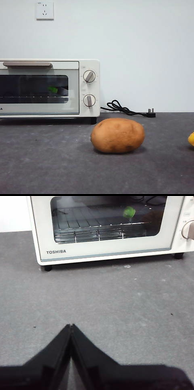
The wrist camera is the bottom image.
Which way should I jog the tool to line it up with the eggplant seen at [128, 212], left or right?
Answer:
right
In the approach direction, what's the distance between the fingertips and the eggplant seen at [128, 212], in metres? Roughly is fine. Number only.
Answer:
0.29
